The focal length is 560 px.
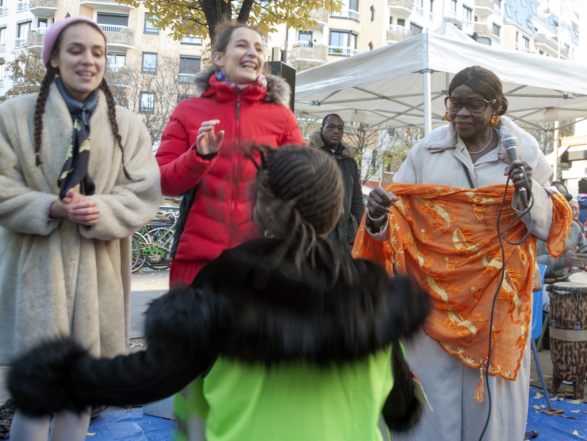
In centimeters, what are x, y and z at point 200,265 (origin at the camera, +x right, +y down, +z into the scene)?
(-42, 20, 251)

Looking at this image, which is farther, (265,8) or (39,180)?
(265,8)

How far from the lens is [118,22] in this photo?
4179 cm

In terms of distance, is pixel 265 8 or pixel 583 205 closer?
pixel 265 8

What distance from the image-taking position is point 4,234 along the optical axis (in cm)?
218

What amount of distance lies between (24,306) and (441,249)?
75.1 inches

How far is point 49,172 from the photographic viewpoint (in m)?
2.20

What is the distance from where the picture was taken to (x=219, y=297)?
1.16 meters

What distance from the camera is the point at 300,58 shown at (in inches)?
1676

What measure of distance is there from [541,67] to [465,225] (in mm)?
4708

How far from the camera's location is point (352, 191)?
5985 millimetres

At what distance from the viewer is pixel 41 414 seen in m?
1.14

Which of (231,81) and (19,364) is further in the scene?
(231,81)

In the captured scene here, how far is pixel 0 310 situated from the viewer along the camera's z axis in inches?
83.3

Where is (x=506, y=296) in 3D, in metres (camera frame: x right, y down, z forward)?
(1.03, 0.37, 2.69)

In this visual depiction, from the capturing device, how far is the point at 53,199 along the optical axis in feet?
6.99

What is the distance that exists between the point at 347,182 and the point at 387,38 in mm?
44848

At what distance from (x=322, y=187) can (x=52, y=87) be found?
1516mm

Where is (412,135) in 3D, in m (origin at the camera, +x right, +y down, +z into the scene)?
(6.50, -4.65, 30.30)

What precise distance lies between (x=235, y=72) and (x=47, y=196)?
1033 mm

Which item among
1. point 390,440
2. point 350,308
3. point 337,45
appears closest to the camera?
point 350,308

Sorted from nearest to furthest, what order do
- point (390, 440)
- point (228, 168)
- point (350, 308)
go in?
point (350, 308), point (390, 440), point (228, 168)

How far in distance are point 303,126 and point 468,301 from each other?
2453 cm
